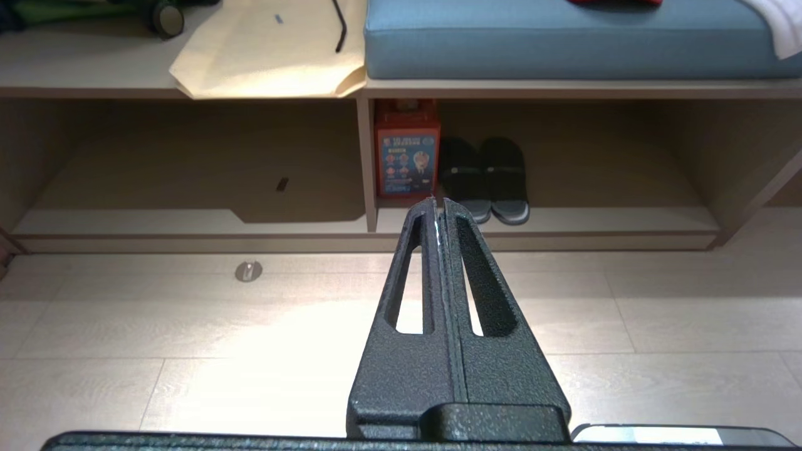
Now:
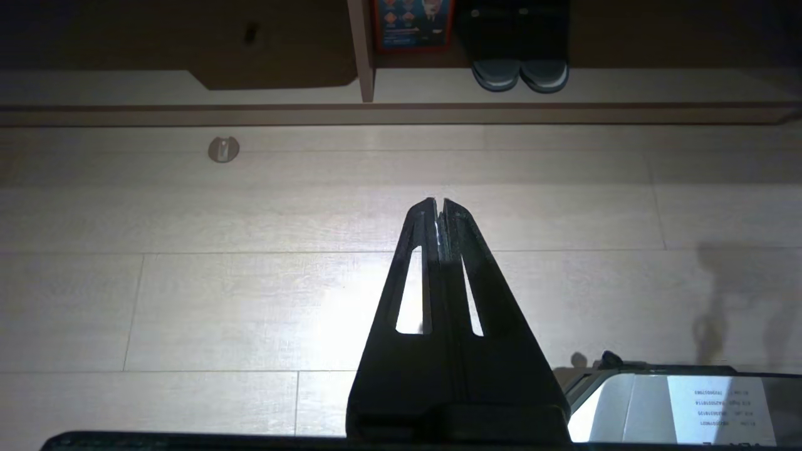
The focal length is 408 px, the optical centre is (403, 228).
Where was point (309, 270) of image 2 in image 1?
[315, 374]
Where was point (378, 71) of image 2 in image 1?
[380, 210]
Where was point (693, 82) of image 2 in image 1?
[629, 217]
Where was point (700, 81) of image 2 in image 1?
[634, 216]
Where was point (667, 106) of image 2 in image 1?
[612, 235]
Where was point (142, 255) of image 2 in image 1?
[162, 360]
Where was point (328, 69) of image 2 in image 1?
[341, 209]
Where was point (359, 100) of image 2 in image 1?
[365, 230]
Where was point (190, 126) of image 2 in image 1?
[223, 253]
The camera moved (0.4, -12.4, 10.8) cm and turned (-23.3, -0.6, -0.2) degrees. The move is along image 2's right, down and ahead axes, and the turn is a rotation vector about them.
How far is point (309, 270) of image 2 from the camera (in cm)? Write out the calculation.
Match in image 1: (315, 374)
Lens distortion: small
Corrected for the turn = (315, 374) rotated by (23.3, 0.6, 0.2) degrees = (324, 202)
Parallax in y = 202 - 270 = -68 px
Pixels from centre = 202 - 228 = -26 px
Depth = (focal length * move down - pixels from centre * move ahead) / parallax = (408 * (-12.4) - (-26) * 10.8) / (-68) = (-5059.2 - (-280.8)) / (-68) = -4778.4 / (-68) = 70.3 cm
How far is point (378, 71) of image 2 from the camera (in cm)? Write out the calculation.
Match in image 1: (380, 210)
Lens distortion: small
Corrected for the turn = (380, 210) rotated by (23.3, 0.6, 0.2) degrees = (382, 31)
Parallax in y = 31 - 71 = -40 px
Pixels from centre = 31 - 228 = -197 px
Depth = (focal length * move down - pixels from centre * move ahead) / parallax = (408 * (-12.4) - (-197) * 10.8) / (-40) = (-5059.2 - (-2127.6)) / (-40) = -2931.6 / (-40) = 73.3 cm
